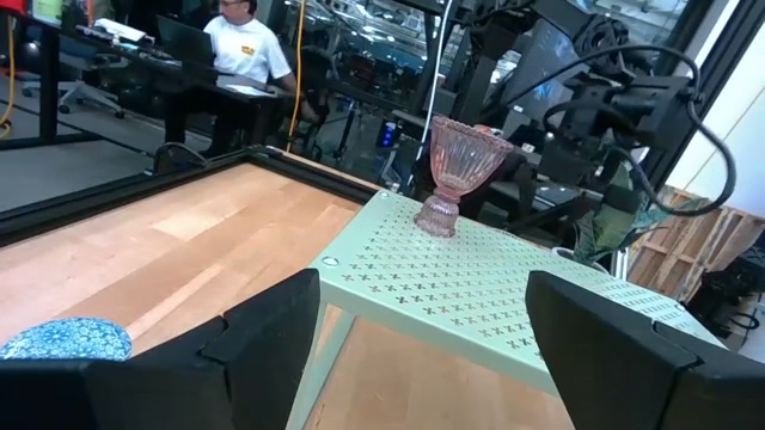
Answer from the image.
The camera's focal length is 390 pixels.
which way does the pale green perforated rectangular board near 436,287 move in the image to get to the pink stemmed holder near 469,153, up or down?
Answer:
Up.
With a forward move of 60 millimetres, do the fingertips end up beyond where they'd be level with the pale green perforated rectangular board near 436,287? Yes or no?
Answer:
No.
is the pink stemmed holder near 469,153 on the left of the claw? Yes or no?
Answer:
No.
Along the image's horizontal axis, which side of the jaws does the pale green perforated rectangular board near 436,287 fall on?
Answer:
Right.
